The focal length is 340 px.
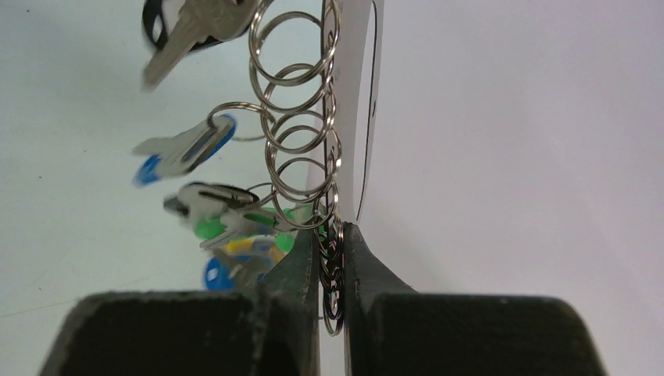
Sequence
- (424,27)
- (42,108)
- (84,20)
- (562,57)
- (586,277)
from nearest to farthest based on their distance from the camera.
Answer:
(42,108)
(84,20)
(586,277)
(562,57)
(424,27)

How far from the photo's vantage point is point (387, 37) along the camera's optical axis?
0.735m

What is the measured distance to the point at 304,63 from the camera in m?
0.709

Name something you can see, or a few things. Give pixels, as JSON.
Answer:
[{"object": "keys", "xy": [188, 149]}, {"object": "keyring", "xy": [332, 108]}]

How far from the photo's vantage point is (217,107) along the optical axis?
464 mm

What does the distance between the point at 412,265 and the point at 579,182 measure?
0.322 m

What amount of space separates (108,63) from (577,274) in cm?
72.5

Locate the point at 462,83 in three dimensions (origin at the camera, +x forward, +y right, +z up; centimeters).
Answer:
(66.0, 25.1, 20.8)

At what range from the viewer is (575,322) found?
0.109 feet

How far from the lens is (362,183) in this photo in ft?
2.386

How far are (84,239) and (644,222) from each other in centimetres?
76.7

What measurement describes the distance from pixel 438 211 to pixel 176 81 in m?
0.496

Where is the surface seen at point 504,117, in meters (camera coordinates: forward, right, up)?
(0.621, 0.315, 0.134)

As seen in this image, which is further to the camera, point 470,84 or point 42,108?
point 470,84

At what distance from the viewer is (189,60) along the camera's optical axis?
454mm

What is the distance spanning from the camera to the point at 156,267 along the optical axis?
1.421 feet

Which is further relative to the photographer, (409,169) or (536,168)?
(409,169)

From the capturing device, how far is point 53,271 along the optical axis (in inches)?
12.99
